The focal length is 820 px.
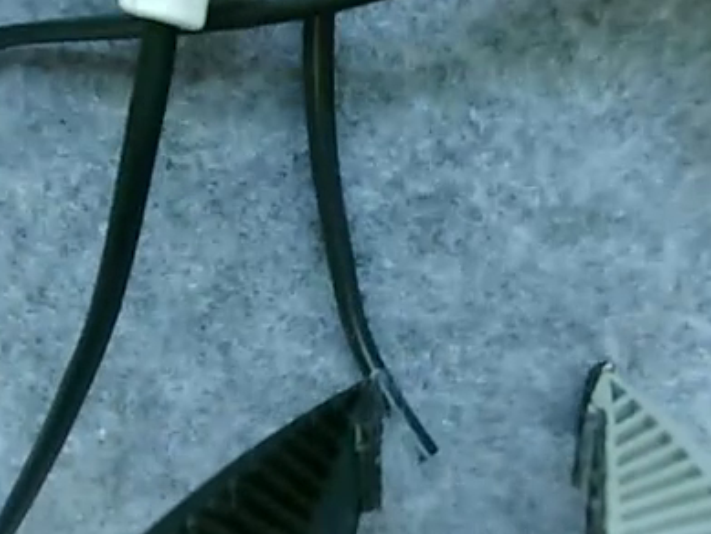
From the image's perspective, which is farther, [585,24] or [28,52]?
[28,52]

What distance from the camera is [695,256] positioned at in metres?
0.123

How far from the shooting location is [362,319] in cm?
14.0

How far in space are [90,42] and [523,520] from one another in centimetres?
11.2

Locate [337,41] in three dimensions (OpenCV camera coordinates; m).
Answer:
(-0.003, -0.036, 0.133)

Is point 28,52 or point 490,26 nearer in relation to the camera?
point 490,26

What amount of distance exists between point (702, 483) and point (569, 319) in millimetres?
41

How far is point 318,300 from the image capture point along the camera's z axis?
5.73 inches

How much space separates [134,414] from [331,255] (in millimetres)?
57

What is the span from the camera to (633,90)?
120 mm

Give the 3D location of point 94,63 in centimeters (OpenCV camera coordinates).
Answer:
(-4.5, -3.5, 14.8)

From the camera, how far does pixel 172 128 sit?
5.76 inches

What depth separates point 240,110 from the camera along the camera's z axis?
14.1 centimetres

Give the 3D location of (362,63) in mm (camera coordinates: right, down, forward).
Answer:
(1, -33, 133)

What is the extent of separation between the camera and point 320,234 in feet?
0.466

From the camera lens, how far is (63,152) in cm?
15.6

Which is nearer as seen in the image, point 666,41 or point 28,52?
point 666,41

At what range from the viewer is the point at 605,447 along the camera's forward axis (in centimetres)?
10.4

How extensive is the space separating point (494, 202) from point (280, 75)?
0.041m

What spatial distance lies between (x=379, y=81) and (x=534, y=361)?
0.173ft
